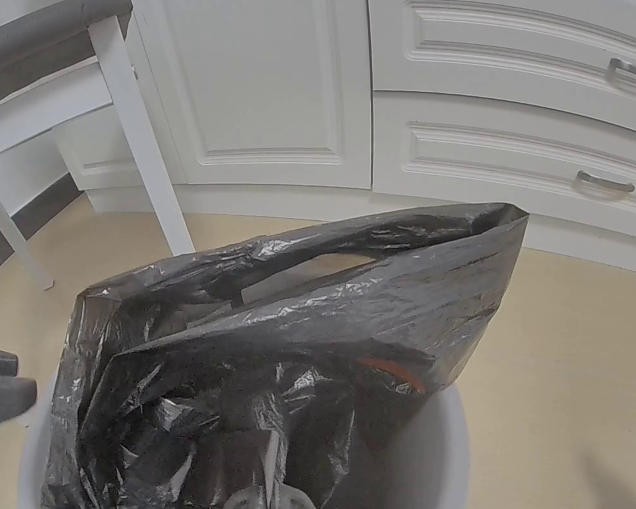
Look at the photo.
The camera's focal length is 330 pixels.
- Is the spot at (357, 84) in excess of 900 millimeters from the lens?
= no
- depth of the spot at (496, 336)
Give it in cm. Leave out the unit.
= 45.6
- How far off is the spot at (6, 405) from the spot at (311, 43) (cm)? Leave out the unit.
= 57.1
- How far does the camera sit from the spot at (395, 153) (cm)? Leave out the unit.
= 57.2
